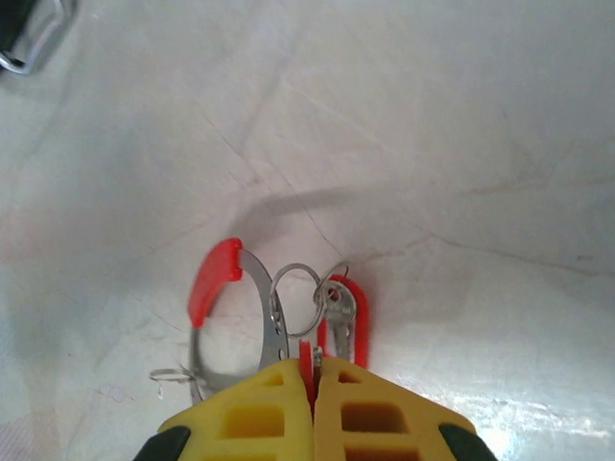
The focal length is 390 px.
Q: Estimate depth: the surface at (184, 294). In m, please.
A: Approximately 0.220 m
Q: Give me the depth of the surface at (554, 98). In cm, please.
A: Approximately 10.8 cm
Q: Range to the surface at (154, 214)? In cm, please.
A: Approximately 23.1 cm
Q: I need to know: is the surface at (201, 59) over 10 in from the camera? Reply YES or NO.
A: NO
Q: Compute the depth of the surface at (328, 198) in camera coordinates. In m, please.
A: Approximately 0.156 m
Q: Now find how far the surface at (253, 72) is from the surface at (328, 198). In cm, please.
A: Approximately 6.7 cm
